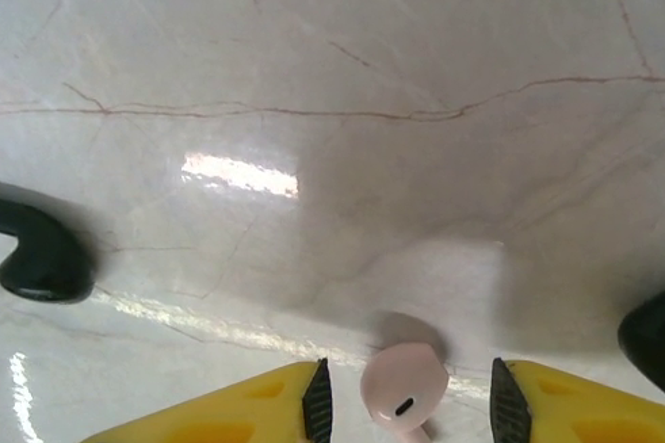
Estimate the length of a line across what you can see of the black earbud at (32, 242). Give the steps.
Physical size ≈ 1.6 cm
Edge pixels: (19, 295), (40, 211)
Size in the image = √((40 - 19)² + (295 - 211)²) = 87 px
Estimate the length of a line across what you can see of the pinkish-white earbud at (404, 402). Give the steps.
Physical size ≈ 1.4 cm
Edge pixels: (362, 396), (435, 407)
Size in the image = √((435 - 362)² + (407 - 396)²) = 74 px
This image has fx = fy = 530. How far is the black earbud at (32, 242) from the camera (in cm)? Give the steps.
Distance from the camera = focal length · physical size / size in the image = 530 · 1.6 / 87 = 9.7 cm
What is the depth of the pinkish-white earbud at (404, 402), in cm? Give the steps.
Distance from the camera = focal length · physical size / size in the image = 530 · 1.4 / 74 = 10.0 cm
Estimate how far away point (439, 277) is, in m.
0.095
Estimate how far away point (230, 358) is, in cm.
11.2
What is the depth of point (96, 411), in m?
0.128
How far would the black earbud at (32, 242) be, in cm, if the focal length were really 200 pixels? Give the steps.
Distance from the camera = focal length · physical size / size in the image = 200 · 1.6 / 87 = 3.7 cm
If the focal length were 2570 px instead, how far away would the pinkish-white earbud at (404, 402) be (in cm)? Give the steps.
Distance from the camera = focal length · physical size / size in the image = 2570 · 1.4 / 74 = 48.6 cm
